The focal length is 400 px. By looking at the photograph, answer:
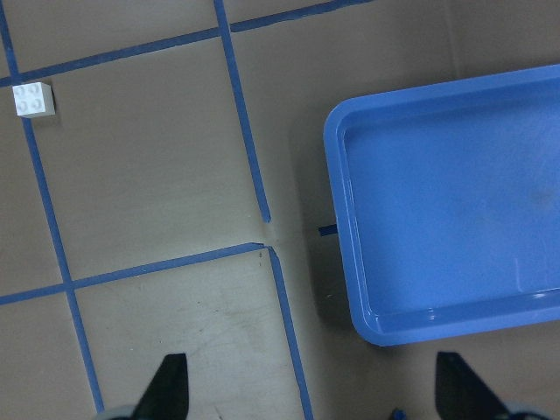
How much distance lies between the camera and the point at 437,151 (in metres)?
0.451

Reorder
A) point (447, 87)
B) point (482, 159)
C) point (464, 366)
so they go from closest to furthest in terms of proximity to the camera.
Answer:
point (464, 366) → point (447, 87) → point (482, 159)

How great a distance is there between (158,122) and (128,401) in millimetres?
331

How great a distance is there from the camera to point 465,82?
41.5 centimetres

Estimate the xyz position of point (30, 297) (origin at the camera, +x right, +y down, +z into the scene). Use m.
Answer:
(-0.298, 0.104, 0.474)

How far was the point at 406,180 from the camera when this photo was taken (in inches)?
17.87

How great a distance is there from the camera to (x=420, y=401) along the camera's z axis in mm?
474

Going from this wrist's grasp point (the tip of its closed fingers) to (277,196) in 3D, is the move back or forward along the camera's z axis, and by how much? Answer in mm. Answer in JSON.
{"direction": "forward", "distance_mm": 299}

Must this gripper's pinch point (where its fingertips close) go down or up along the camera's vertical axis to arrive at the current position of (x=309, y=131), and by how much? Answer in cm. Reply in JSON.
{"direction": "up", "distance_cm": 14.6}

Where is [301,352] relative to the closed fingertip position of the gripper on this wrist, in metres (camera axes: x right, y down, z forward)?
(0.009, 0.108, 0.312)

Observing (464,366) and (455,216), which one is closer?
(464,366)

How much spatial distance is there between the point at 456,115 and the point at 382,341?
260mm

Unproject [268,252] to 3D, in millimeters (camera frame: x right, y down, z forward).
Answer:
(-18, 49, 464)

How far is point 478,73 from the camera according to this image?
44.5cm

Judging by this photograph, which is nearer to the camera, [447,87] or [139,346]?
[447,87]

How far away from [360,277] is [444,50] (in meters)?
0.267

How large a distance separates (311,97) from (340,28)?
0.267 feet

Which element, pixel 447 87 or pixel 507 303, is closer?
pixel 447 87

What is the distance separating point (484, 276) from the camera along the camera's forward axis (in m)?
0.460

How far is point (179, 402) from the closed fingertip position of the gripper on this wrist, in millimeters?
54

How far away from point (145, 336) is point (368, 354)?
0.262m

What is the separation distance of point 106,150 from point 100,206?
0.065 metres

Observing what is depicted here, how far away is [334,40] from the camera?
0.445 m

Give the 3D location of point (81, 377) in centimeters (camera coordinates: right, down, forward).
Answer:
(-24.0, 20.0, 48.0)

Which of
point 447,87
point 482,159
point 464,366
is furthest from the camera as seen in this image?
point 482,159

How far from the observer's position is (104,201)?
46.3cm

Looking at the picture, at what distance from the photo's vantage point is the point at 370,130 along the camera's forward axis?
45.0cm
